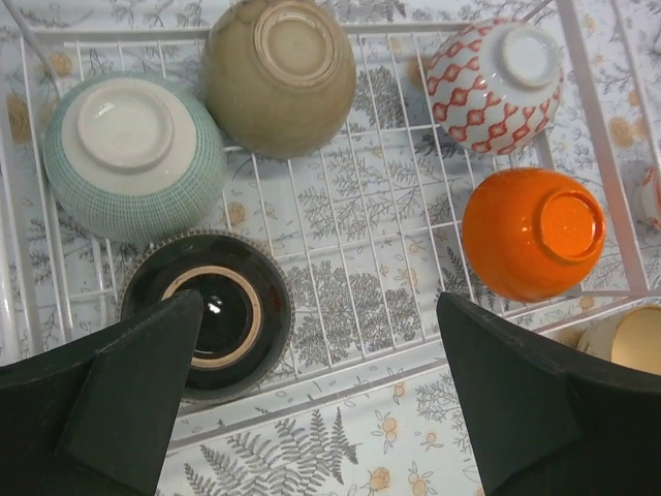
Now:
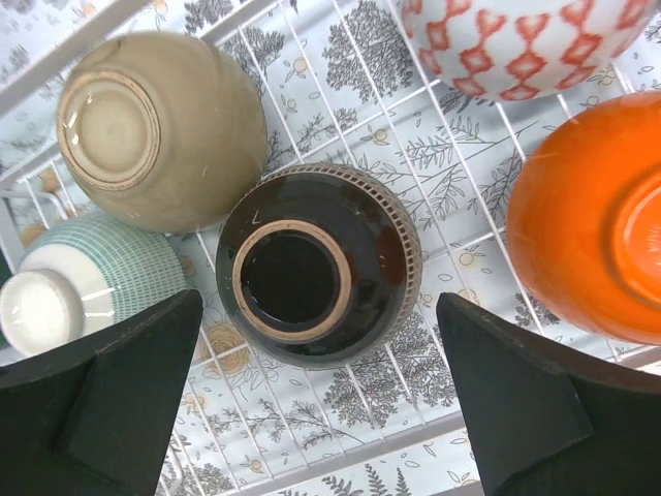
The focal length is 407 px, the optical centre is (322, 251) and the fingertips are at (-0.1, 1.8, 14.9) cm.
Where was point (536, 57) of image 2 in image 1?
[504, 127]
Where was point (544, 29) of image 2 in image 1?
[514, 114]
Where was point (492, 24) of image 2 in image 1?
[493, 100]
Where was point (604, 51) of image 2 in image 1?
[524, 139]
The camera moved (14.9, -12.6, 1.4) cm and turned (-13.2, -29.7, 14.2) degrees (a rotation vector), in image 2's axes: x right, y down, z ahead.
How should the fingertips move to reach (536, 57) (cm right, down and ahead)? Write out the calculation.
In image 1: (504, 127)
Lens distortion: small
Without the rotation = (504, 127) rotated by (13.2, 29.7, -14.2) degrees = (856, -211)
Disparity in x = 856 - 536 = 320 px
Pixels from centre = 856 - 322 = 534 px
Depth = (focal length · move right - pixels from centre · move ahead) / disparity = (407 · 14.9 - 534 · 1.4) / 320 = (6064.3 - 747.6) / 320 = 5316.7 / 320 = 16.6 cm
Right of the camera ≈ 8.9 cm
Down from the camera ≈ -8.0 cm
Offset = (right, down, depth) - fingertips = (8.9, -8.0, 16.6) - (-0.1, 1.8, 14.9) = (9.0, -9.8, 1.7) cm
Between the fingers? no
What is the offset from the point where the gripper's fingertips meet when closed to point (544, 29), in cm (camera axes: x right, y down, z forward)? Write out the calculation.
In image 1: (514, 114)
Lens distortion: small
Without the rotation = (514, 114) rotated by (13.2, 29.7, -14.2) degrees = (882, -251)
Disparity in x = 882 - 544 = 338 px
Pixels from centre = 882 - 322 = 560 px
Depth = (focal length · move right - pixels from centre · move ahead) / disparity = (407 · 14.9 - 560 · 1.4) / 338 = (6064.3 - 784) / 338 = 5280.3 / 338 = 15.6 cm
Right of the camera ≈ 8.7 cm
Down from the camera ≈ -8.7 cm
Offset = (right, down, depth) - fingertips = (8.7, -8.7, 15.6) - (-0.1, 1.8, 14.9) = (8.8, -10.5, 0.7) cm
Between the fingers? no
